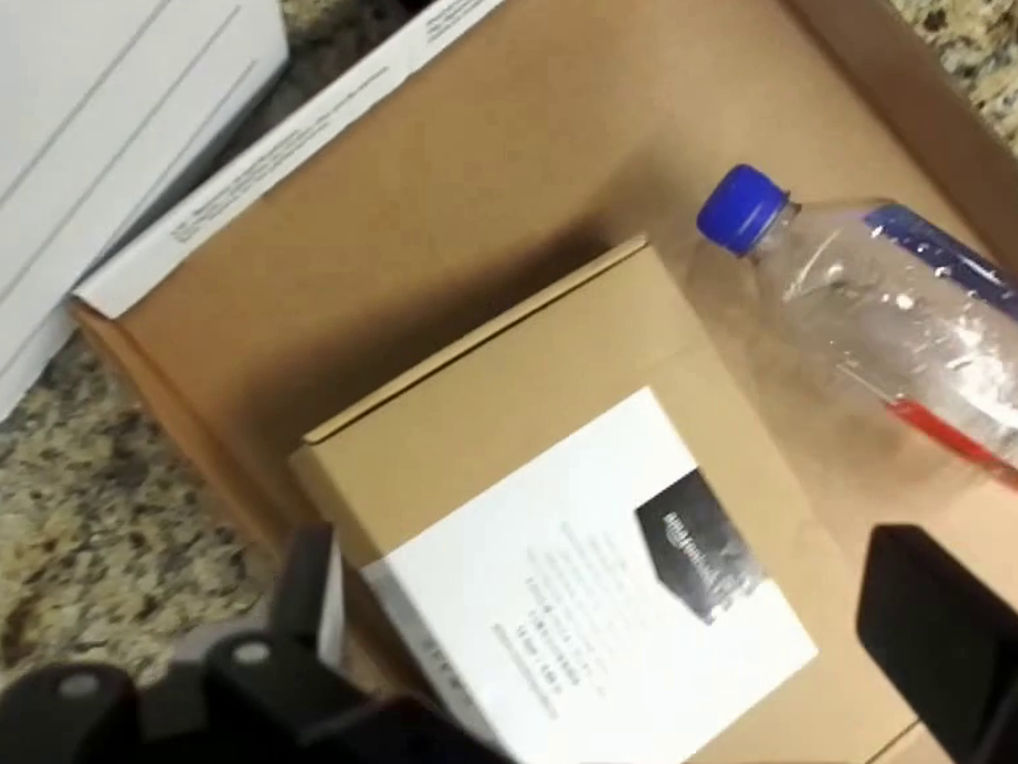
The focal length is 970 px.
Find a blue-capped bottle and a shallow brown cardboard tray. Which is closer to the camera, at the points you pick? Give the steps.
Blue-capped bottle: pixel (969, 357), depth ≈ 36.4 cm
Shallow brown cardboard tray: pixel (553, 146), depth ≈ 41.3 cm
Depths: 36.4 < 41.3
Closer to the camera: blue-capped bottle
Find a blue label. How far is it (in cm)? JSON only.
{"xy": [899, 225], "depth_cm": 37.5}
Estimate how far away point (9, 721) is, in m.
0.103
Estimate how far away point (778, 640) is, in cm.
38.2
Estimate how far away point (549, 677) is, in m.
0.363
